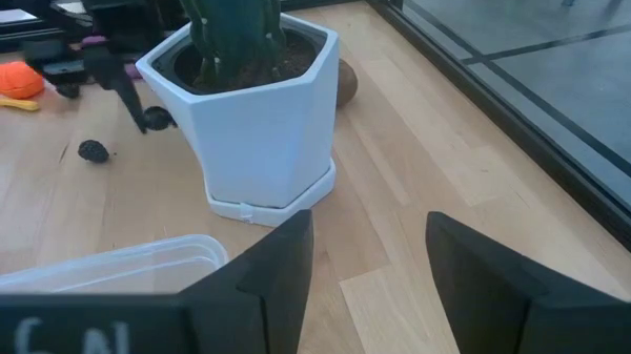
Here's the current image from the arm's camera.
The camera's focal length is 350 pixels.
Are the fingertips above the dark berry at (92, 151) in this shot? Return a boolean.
False
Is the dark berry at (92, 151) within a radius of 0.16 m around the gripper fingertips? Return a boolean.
False
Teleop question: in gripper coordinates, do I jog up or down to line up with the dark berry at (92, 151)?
Down
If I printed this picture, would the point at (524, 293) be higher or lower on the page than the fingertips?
Lower
